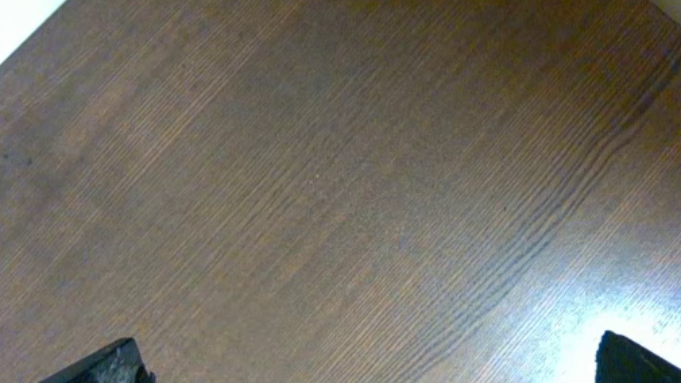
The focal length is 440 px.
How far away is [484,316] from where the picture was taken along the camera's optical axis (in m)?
0.326

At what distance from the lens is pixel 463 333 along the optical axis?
32.4 cm

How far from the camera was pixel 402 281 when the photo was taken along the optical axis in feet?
1.085

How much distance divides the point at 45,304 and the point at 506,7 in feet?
1.424

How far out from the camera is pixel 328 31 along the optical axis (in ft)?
1.185

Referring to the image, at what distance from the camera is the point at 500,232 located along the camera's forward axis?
1.099 feet

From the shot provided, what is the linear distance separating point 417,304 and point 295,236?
4.16 inches

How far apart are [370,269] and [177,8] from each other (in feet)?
0.865

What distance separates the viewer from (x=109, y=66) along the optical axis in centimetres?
35.9

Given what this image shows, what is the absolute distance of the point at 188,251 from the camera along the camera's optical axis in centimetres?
33.6

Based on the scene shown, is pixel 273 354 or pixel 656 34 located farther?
pixel 656 34

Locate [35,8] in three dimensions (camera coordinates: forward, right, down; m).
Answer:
(0.353, -0.241, -0.144)

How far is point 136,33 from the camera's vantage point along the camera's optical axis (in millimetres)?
363

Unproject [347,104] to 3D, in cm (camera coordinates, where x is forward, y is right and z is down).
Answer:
(35.2, 0.6, -6.9)

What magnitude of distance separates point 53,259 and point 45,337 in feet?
0.191

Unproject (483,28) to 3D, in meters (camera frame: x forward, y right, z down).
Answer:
(0.360, 0.118, -0.134)

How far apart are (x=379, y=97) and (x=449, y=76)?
60 millimetres

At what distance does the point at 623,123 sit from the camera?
1.136 feet

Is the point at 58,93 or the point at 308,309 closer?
the point at 308,309

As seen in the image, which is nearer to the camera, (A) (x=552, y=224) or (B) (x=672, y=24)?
(A) (x=552, y=224)

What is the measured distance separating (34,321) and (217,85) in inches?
8.94
